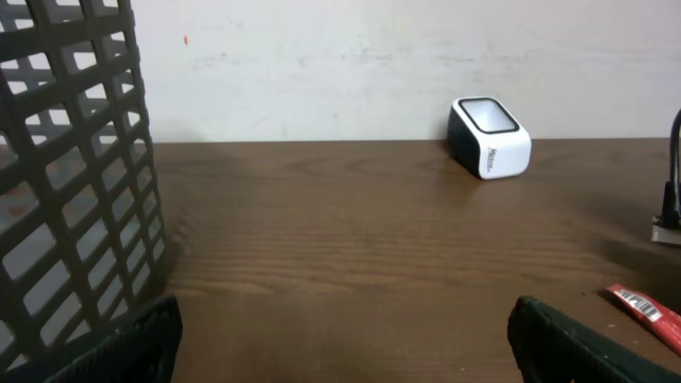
| the red wrapper horizontal side vs hand | right |
| the red wrapper distance along gripper axis | 14.1 cm |
